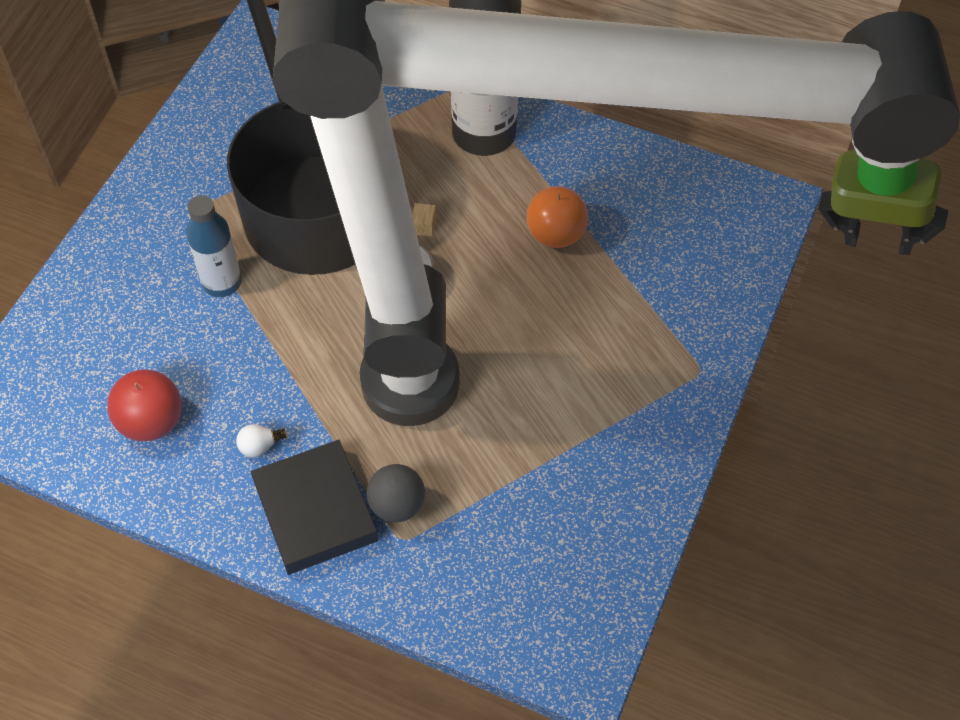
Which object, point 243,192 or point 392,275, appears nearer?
point 392,275

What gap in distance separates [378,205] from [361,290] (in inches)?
16.82

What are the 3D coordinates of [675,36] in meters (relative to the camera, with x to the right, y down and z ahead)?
(0.166, -0.274, 1.140)

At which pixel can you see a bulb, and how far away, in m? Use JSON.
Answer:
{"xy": [258, 439], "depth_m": 1.542}

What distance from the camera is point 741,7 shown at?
173.1 centimetres

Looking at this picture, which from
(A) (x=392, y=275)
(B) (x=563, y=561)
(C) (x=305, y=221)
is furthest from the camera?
(C) (x=305, y=221)

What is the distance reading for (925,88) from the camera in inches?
44.50

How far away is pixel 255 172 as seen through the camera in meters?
1.759

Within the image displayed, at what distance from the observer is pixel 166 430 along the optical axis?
5.079 ft

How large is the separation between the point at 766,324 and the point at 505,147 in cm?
42.6

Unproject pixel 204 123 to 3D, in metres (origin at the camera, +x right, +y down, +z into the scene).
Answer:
(-0.376, -0.323, 1.838)

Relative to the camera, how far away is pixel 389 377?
1552mm

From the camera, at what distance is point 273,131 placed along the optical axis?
1.736m

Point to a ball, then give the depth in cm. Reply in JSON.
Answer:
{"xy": [395, 493], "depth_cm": 147.6}

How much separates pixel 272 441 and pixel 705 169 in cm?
68.8

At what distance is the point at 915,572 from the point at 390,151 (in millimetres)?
1450

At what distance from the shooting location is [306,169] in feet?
5.874

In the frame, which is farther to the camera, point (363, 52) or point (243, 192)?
point (243, 192)

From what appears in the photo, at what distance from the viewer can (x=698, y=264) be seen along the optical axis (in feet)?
5.630
